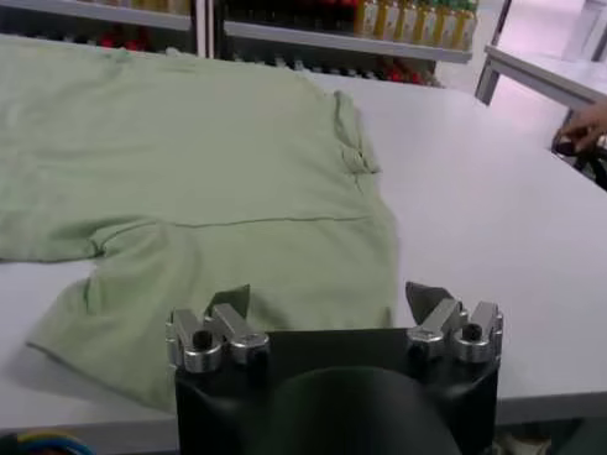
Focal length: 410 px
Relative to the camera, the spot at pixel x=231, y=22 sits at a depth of 128.1 centimeters.
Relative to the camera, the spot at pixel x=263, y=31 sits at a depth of 130.4 centimeters.
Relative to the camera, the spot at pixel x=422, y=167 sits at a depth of 41.9 centimeters.
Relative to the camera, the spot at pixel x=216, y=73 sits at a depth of 56.9 centimeters.
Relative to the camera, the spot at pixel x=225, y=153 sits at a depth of 38.9 centimeters.
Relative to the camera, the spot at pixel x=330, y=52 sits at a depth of 160.1 centimeters.
